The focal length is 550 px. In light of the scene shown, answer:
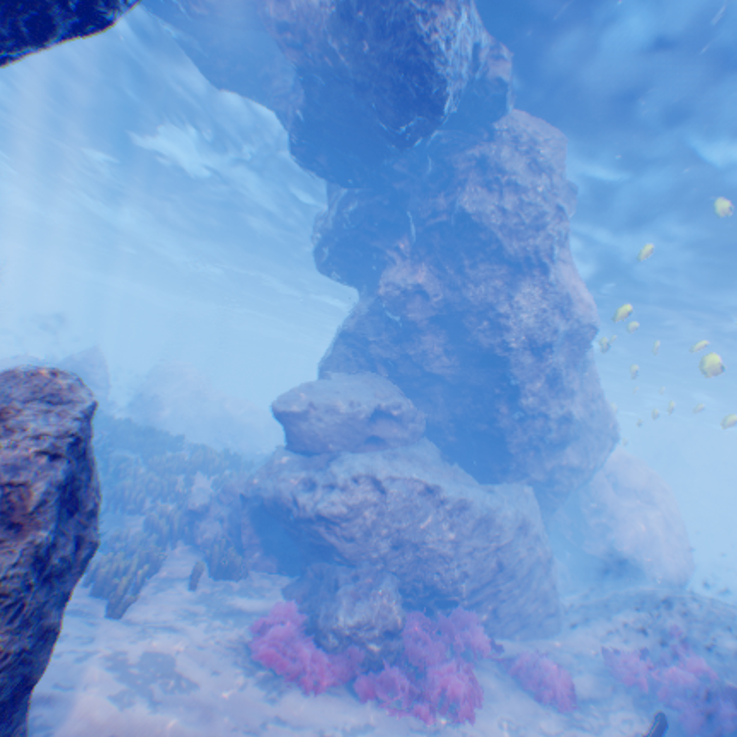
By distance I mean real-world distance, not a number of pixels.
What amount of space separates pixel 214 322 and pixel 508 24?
2431 inches

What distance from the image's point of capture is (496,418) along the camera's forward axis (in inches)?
560

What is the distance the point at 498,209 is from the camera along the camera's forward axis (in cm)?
1281

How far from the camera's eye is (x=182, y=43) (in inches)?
525

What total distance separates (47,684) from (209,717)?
2003 millimetres

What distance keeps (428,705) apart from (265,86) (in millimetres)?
13778

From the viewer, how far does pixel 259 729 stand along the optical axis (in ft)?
25.8

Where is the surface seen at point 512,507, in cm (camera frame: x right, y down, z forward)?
(360, 339, 1333)

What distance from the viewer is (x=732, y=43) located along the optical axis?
950 cm

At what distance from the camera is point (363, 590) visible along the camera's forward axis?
10.5m

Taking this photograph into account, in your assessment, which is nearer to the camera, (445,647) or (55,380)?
(55,380)

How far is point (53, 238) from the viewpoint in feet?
154

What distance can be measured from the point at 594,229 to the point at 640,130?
223 inches

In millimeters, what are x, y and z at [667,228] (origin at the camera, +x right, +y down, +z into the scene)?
(9635, -4508, 16444)

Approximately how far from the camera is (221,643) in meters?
9.68

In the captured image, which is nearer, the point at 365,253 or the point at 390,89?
the point at 390,89

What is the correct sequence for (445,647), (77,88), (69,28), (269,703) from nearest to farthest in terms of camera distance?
1. (69,28)
2. (269,703)
3. (445,647)
4. (77,88)

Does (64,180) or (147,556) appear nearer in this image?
(147,556)

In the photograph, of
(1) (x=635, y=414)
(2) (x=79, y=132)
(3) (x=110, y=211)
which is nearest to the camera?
(2) (x=79, y=132)

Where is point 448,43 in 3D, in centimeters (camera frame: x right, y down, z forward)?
(130, -517, 838)

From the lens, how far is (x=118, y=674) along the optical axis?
25.9 feet

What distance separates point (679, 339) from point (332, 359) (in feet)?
63.3

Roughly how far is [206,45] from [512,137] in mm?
7597
